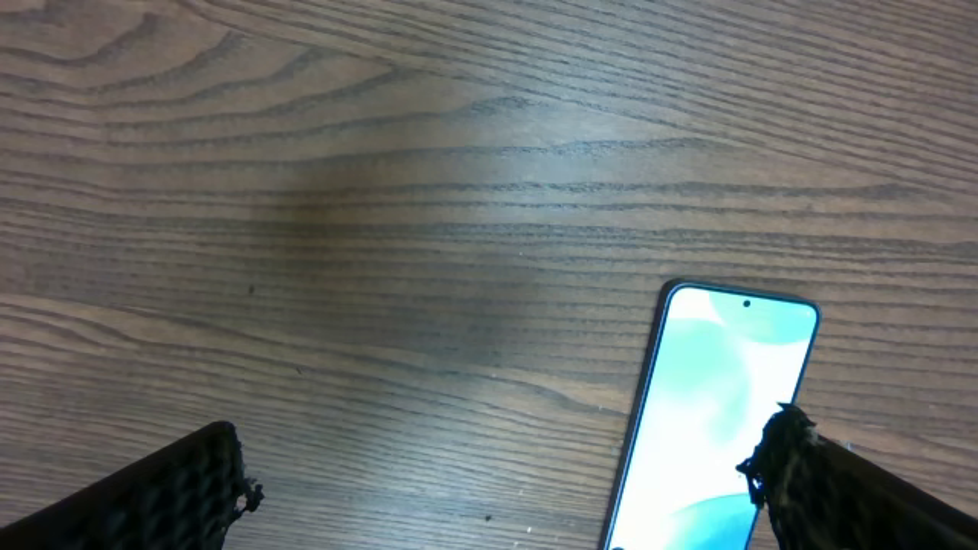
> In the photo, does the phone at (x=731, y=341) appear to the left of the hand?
No.
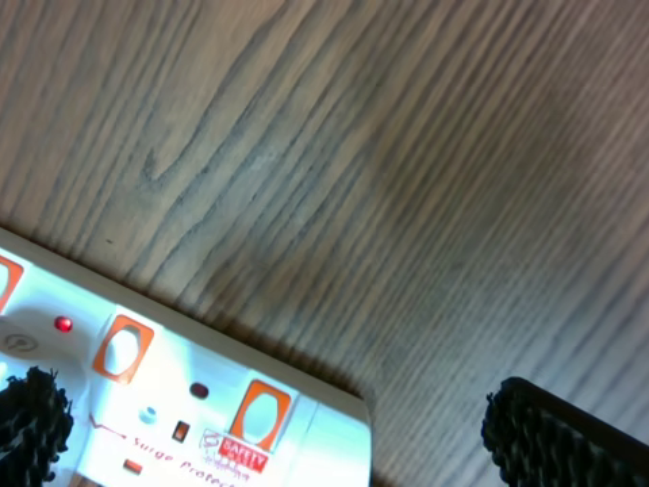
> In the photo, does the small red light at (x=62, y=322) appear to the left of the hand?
Yes.
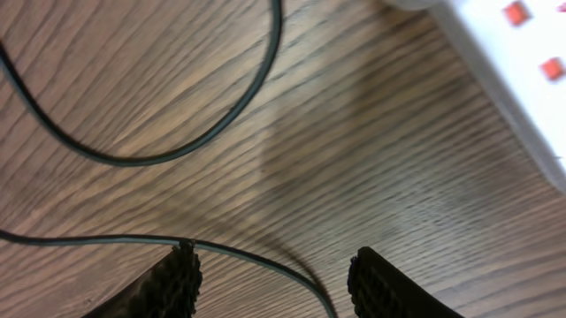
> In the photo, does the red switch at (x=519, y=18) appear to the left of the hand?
No.
